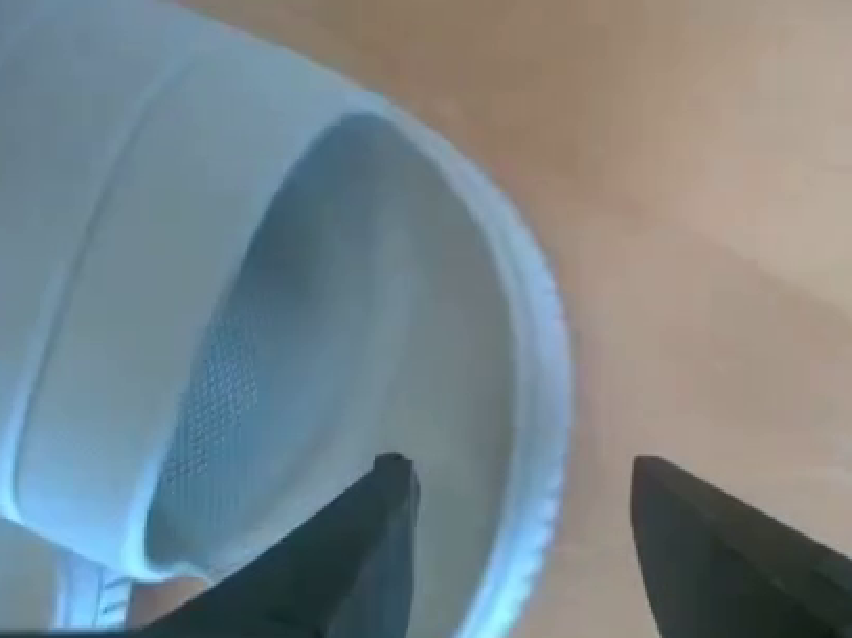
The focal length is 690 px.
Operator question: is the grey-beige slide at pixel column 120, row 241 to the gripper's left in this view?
yes
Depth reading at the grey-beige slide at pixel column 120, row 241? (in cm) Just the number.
9.7
